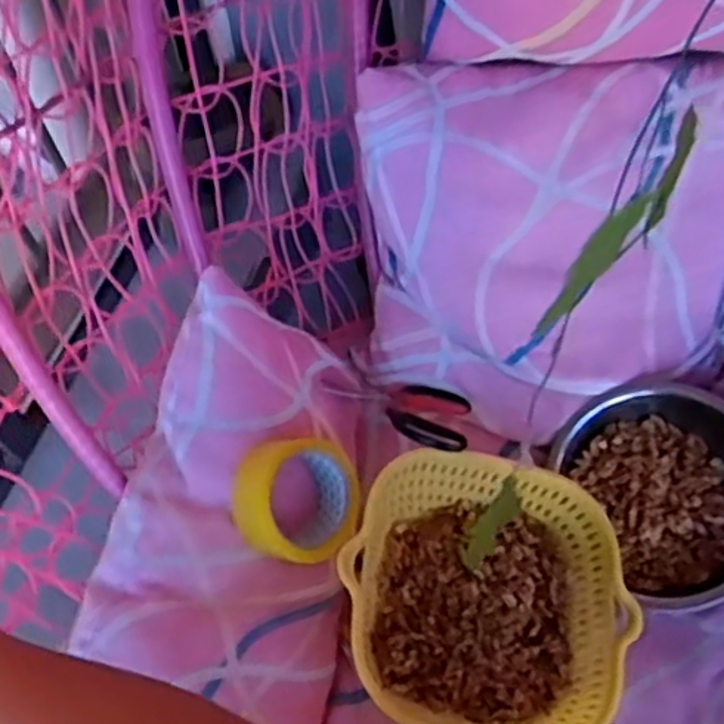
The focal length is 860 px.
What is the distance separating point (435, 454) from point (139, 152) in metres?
0.378

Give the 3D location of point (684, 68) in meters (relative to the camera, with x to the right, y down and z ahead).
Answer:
(0.286, -0.261, 0.760)

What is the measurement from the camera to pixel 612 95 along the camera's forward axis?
2.560 ft

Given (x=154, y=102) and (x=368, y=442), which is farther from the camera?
(x=368, y=442)

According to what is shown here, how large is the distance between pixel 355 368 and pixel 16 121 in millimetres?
425

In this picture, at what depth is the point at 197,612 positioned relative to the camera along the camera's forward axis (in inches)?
27.30

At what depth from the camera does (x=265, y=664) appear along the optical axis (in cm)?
72.7

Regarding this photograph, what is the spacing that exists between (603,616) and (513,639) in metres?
0.084

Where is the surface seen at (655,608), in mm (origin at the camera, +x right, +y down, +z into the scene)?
(263, 220, 786)

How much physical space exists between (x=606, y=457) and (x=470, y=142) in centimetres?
33.9

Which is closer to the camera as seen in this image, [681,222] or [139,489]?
[139,489]

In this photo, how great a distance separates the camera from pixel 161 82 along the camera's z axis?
2.359ft

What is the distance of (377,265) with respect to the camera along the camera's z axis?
905mm

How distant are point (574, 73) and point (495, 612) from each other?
493mm

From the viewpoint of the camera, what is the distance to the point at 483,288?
0.847 metres

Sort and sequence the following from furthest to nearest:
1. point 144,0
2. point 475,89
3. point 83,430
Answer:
1. point 475,89
2. point 83,430
3. point 144,0

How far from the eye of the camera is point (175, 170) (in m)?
0.776

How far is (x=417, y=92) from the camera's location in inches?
31.54

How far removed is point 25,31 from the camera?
0.569 meters

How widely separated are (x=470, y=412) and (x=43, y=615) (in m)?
0.435

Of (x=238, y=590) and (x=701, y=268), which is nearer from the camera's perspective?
(x=238, y=590)

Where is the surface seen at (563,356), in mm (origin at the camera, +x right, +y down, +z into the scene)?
(200, -6, 858)

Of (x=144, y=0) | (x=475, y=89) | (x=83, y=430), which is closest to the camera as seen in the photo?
(x=144, y=0)
